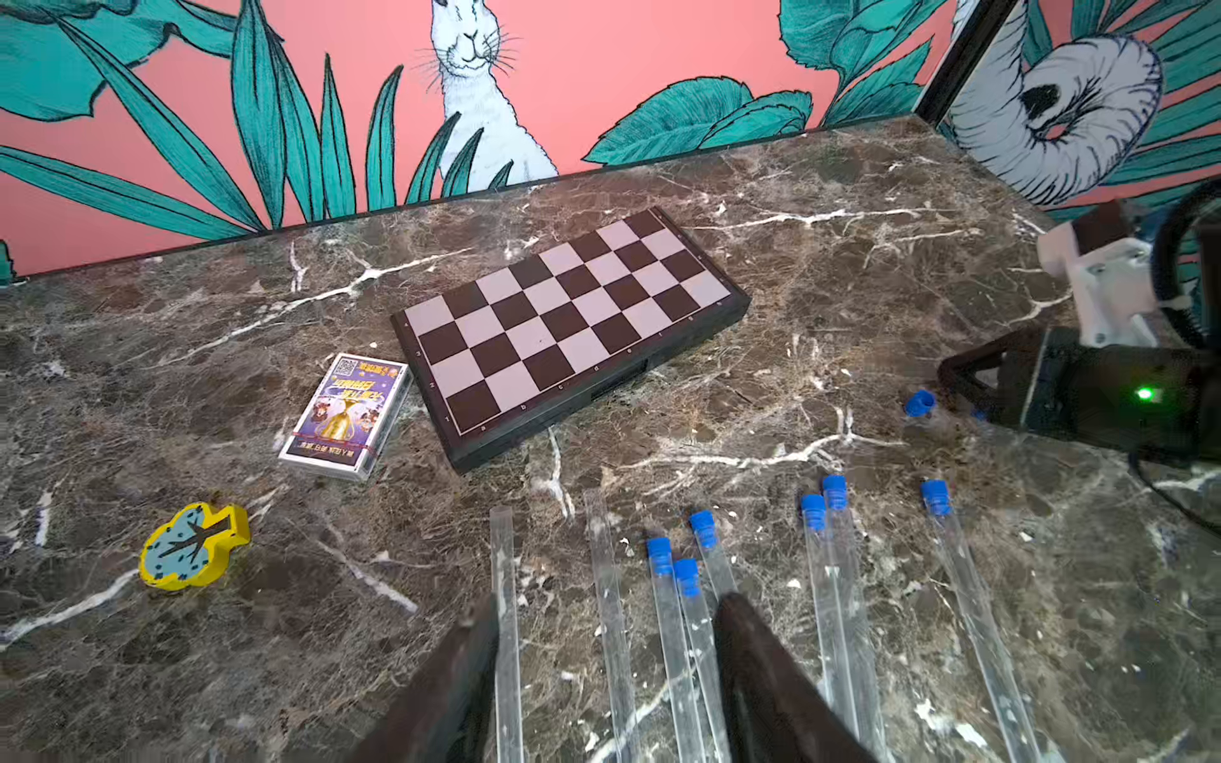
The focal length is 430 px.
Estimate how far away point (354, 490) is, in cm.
31.1
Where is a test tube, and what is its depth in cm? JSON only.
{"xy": [956, 552], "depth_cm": 29.4}
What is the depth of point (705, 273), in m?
0.399
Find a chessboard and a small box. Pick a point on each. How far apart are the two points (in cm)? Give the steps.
Chessboard: pixel (519, 345), depth ≈ 34.9 cm
Small box: pixel (345, 422), depth ≈ 32.0 cm
Gap in the image plane ≈ 13.6 cm
Depth gap = 34.9 − 32.0 = 2.9 cm
Distance = √(gap in the image plane² + depth gap²) = √(13.6² + 2.9²) = 13.9 cm
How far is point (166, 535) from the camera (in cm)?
27.8
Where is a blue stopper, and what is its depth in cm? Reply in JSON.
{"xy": [922, 404], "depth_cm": 34.5}
